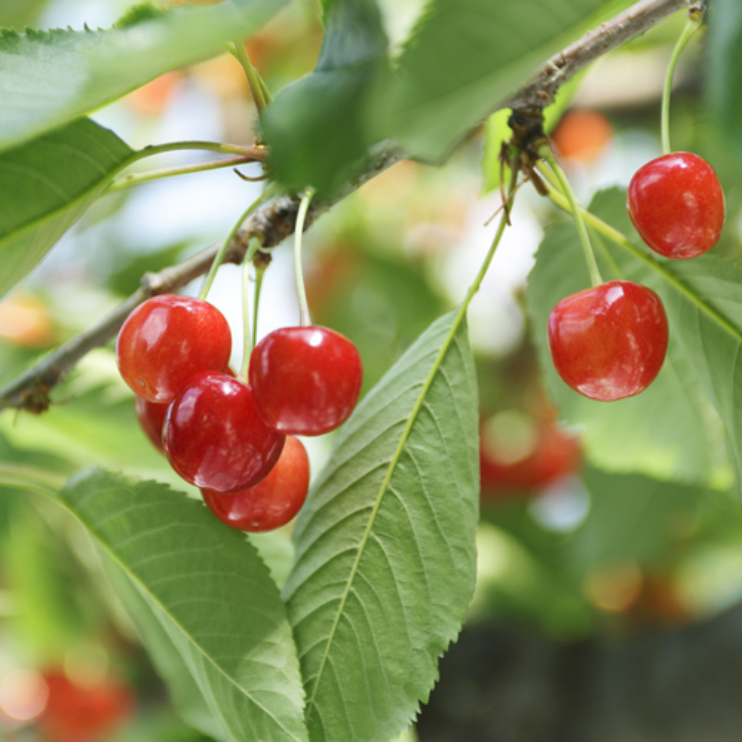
From this vantage point, how far off is the dark red cherry at (609, 340)? (in millimetres) A rough figure will do. Tell me briefly. -> It's roughly 222 millimetres from the lens.
How far from the camera would you say the spot at (527, 115) is? (in millimetres) A rough figure will do. Tell me briefly. -> The camera is 243 millimetres from the spot at (527, 115).
Is the spot at (735, 291) less than 100 millimetres away from where the picture was taken? True or false? -> false
what's the real distance the spot at (327, 598) to the dark red cherry at (609, 340)
(in millimetres) A rough figure will do. Tell me briefly. -> Roughly 74 millimetres.
Guess how far the spot at (297, 491) is from the lens. (in millimetres) A rough figure will do. Tell me briefly. -> About 242 millimetres.
What depth would a depth sensor at the camera report for the spot at (327, 598)? (in millimetres) A rough figure will do. Tell me briefly. -> Roughly 236 millimetres from the viewpoint.
what is distance between the spot at (735, 291) and the spot at (527, 115)
(in millimetres) A rough figure will do. Tell me briefly. -> I get 54 millimetres.
